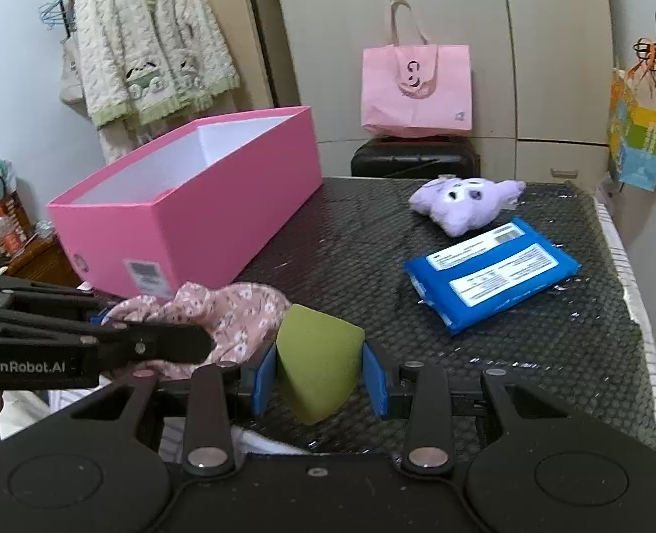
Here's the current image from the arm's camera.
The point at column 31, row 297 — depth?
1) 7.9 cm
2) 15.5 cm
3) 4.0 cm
2
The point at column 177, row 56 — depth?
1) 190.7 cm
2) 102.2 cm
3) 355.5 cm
2
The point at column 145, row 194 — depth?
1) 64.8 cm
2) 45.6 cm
2
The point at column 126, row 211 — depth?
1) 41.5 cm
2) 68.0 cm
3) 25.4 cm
3
